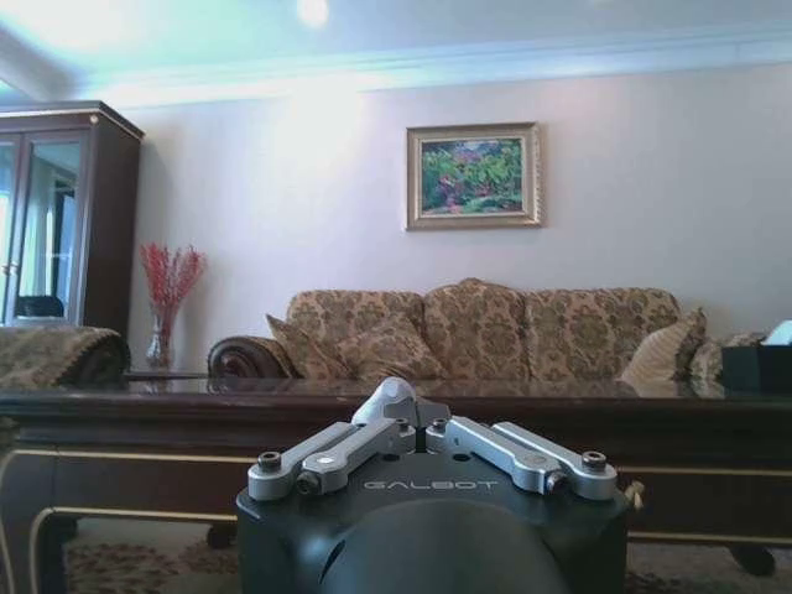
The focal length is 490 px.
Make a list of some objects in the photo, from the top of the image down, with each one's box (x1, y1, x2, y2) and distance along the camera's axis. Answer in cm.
dark wooden cabinet: [0, 101, 142, 335], 285.6 cm
gold framed painting: [407, 123, 543, 230], 293.6 cm
red dried flowers: [140, 243, 207, 311], 294.1 cm
brown floral sofa: [208, 278, 761, 382], 250.8 cm
patterned cushion: [424, 280, 530, 380], 251.3 cm
patterned cushion: [525, 288, 679, 381], 240.5 cm
patterned cushion: [287, 290, 423, 344], 260.8 cm
clear glass vase: [146, 306, 176, 370], 283.3 cm
striped beige pillow: [620, 308, 707, 384], 196.9 cm
patterned cushion: [338, 314, 447, 380], 234.5 cm
patterned cushion: [267, 316, 351, 380], 213.4 cm
patterned cushion: [0, 327, 129, 390], 149.7 cm
patterned cushion: [691, 333, 766, 382], 181.7 cm
black tissue box: [721, 345, 792, 395], 89.2 cm
dark wooden side table: [0, 380, 792, 594], 69.2 cm

